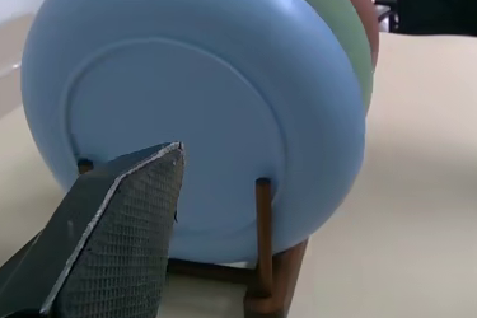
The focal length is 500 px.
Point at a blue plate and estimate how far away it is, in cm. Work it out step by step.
Location: (191, 82)
Edge pixels: (46, 1), (345, 195)
Size in pixels = sqrt((345 - 46)^2 + (195 - 1)^2) = 356 px
True size ≈ 17.4 cm
Distance from the camera = focal length * true size / size in pixels = 500 * 17.4 / 356 = 24.4 cm
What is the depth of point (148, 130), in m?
0.244
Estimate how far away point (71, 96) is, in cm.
24.4
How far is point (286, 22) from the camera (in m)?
0.214
